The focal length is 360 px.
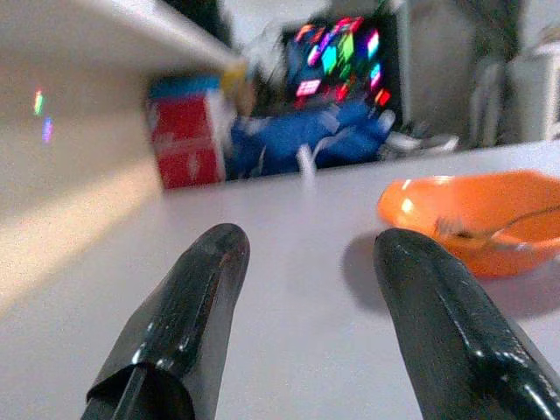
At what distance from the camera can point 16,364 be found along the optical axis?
0.991ft

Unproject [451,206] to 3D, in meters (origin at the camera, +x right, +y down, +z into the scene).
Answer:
(0.192, -0.006, 0.404)

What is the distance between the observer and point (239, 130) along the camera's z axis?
2.760 feet

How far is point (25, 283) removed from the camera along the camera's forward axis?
42.5 cm

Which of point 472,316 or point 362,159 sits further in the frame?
point 362,159

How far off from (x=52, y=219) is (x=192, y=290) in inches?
20.14

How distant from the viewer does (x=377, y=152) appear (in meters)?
0.849

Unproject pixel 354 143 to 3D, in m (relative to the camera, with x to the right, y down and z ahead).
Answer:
(0.166, -0.158, 0.831)

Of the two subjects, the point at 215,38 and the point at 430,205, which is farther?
the point at 215,38

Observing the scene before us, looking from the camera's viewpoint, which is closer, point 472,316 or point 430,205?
point 472,316

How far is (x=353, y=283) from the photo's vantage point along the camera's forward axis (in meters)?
0.342

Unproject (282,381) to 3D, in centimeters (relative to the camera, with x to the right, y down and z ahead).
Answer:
(-0.1, 11.4, 23.6)

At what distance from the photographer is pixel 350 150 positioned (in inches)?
32.54

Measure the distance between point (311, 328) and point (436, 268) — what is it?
229 millimetres

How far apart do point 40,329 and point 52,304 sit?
0.050 meters

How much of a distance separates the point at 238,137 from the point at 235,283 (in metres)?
0.790

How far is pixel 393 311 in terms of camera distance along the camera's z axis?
9.3 centimetres

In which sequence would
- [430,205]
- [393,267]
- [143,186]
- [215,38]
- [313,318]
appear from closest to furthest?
[393,267] < [313,318] < [430,205] < [143,186] < [215,38]

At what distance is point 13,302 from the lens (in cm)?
40.6

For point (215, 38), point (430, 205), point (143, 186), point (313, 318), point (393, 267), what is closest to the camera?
point (393, 267)

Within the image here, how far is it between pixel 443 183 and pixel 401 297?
14.65 inches

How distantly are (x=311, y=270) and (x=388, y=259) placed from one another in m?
0.290

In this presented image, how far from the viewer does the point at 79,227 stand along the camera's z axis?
0.536 metres
